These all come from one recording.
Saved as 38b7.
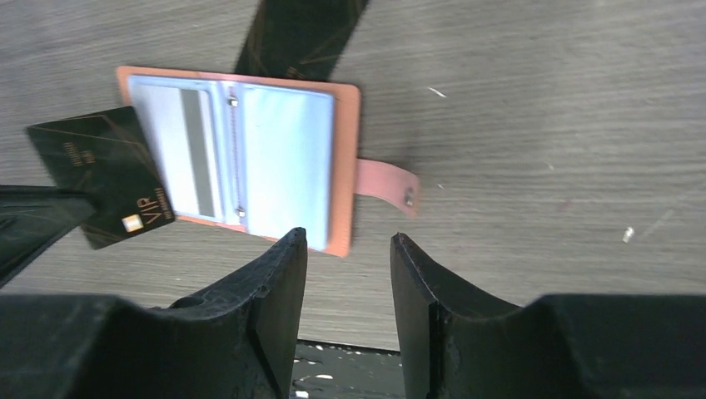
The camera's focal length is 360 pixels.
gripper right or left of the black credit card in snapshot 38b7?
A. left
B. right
B.
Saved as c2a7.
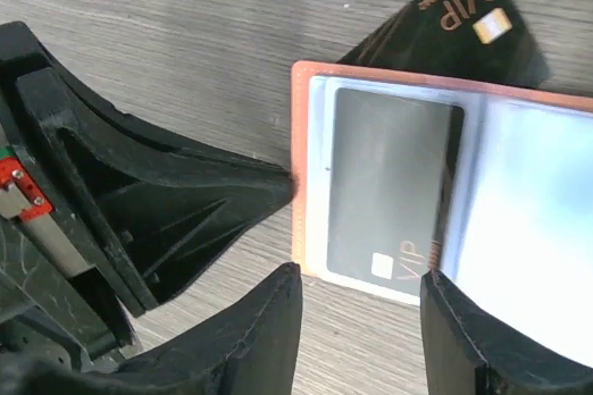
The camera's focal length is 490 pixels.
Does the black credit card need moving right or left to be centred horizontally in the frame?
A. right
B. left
B.
